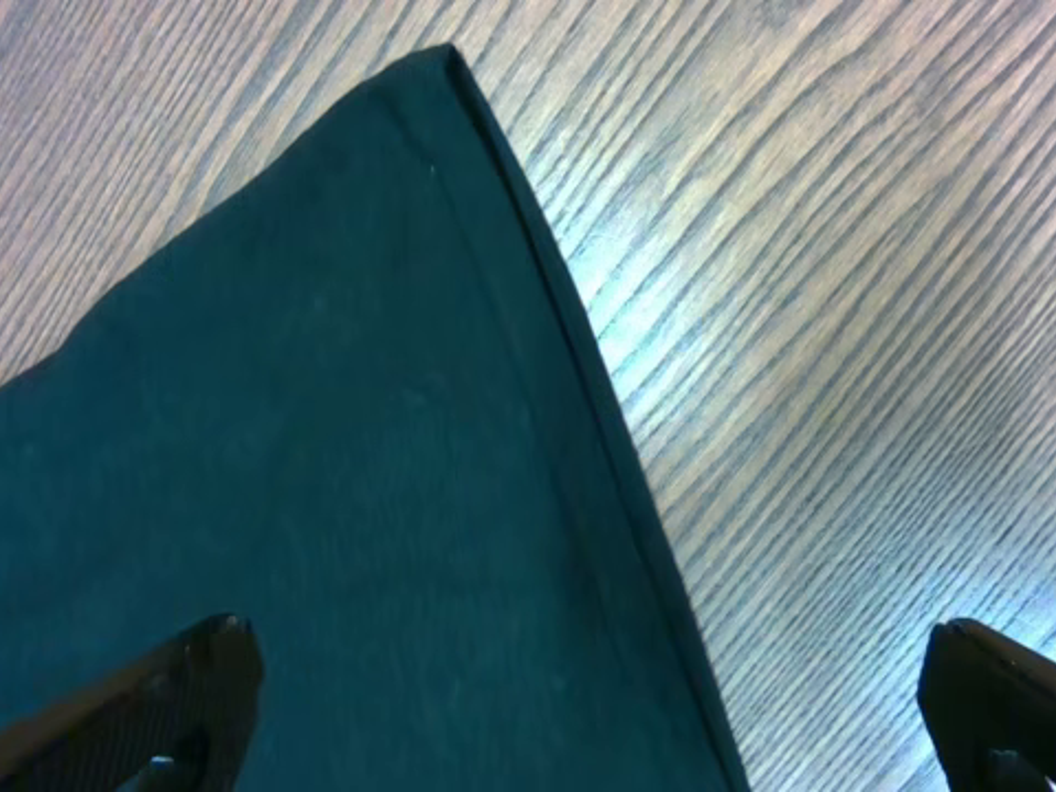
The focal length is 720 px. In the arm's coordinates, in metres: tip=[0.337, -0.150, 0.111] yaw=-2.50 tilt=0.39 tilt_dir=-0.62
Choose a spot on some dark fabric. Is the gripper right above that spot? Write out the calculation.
Dark fabric: pixel (311, 443)
Going straight down, the gripper lands at: (640, 488)
Offset right in the image ≈ -0.102 m
Offset up in the image ≈ 0.012 m
Image right, in the arm's axes = (cos(yaw), sin(yaw)) = (cos(-2.50), sin(-2.50)) = (-0.801, -0.598)
Image up, in the arm's axes = (-sin(yaw), cos(yaw)) = (0.598, -0.801)
Move = offset right × image right + offset up × image up = -0.102 × (-0.801, -0.598) + 0.012 × (0.598, -0.801) = (0.089, 0.051) m
New position = tip + move = (0.337, -0.150) + (0.089, 0.051) = (0.426, -0.099) m
Length of the move = √(0.089² + 0.051²) = 0.103 m
Lined up (within 0.02 m)? 0.103 ≥ 0.02, so no
